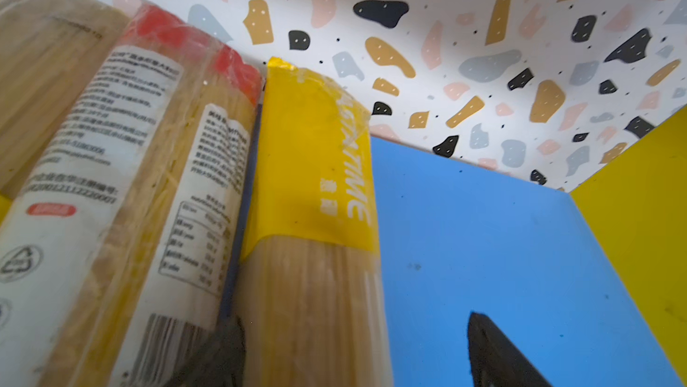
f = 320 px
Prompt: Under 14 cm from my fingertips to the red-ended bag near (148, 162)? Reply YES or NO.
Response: YES

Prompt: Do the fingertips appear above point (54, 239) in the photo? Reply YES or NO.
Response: NO

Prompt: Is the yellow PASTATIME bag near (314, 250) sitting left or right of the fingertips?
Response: left

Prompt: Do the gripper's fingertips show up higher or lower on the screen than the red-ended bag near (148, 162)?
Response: lower

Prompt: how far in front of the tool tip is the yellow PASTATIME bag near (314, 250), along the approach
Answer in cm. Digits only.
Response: 5

